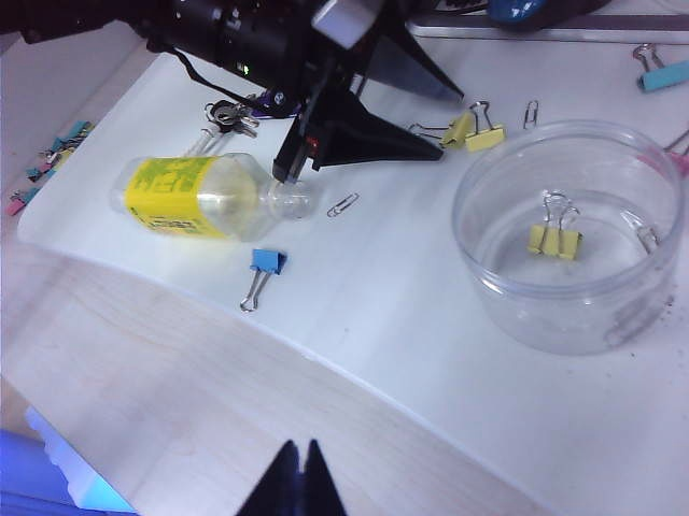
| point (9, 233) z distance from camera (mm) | 680 |
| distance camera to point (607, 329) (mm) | 240 |
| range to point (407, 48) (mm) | 320 |
